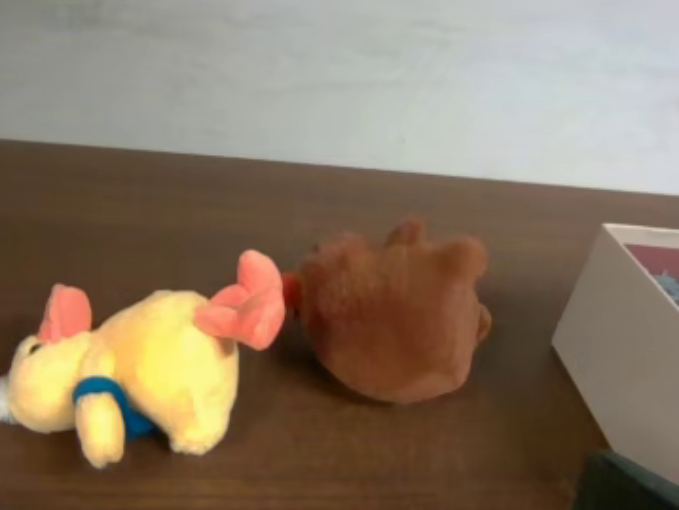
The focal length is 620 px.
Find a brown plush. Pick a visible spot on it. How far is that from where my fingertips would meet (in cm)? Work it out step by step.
Where the fingertips would meet: at (281, 487), depth ≈ 9.5 cm
Brown plush: at (395, 313), depth ≈ 32.5 cm
Ahead = object depth - fingertip depth = 32.5 - 9.5 = 23.0 cm
Right of the fingertips ≈ 5.7 cm
Down from the fingertips ≈ -1.0 cm
Straight-line distance = √(ahead² + right² + down²) = √(23.0² + 5.7² + (-1.0)²) = 23.7 cm
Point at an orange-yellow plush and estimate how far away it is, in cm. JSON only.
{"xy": [143, 372], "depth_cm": 28.2}
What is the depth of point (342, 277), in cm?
34.1
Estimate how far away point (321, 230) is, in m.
0.519
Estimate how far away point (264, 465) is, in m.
0.307
